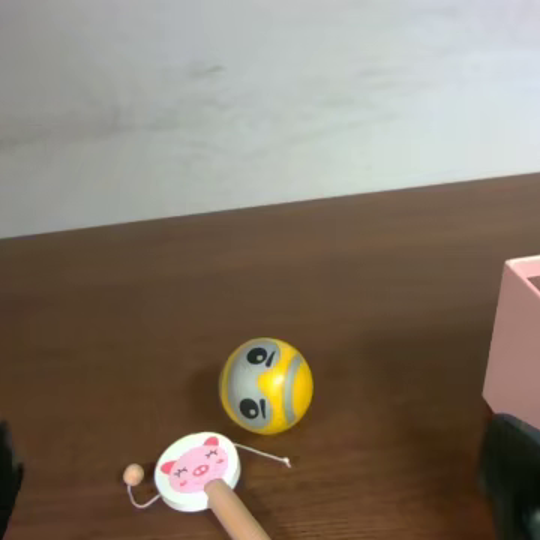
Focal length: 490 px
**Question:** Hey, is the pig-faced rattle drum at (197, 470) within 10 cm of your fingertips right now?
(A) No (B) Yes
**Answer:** A

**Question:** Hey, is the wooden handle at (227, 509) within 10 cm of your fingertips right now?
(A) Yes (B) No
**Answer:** B

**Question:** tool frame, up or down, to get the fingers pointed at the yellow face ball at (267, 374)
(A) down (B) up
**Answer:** A

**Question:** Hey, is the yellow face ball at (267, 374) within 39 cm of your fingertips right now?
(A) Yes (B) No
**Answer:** A

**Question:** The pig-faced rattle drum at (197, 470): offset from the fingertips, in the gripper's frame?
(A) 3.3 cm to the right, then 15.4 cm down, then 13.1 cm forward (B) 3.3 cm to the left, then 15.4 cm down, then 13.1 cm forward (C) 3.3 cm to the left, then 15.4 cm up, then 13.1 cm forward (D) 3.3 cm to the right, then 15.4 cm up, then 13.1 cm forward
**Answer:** B

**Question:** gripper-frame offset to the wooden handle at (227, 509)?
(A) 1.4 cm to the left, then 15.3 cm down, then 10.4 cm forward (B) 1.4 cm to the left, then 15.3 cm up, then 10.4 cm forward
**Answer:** A

